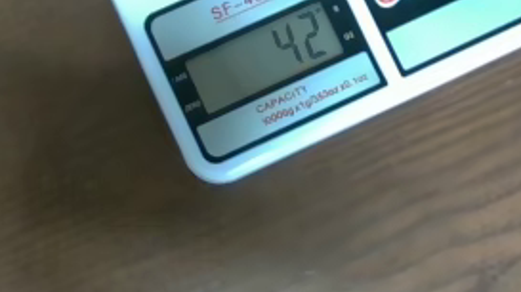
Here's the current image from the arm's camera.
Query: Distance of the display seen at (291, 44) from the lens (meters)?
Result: Around 0.212 meters.
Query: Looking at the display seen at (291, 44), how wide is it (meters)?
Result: I'd put it at 0.020 meters.
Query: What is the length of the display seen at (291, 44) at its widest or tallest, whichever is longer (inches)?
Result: Looks like 2.0 inches.
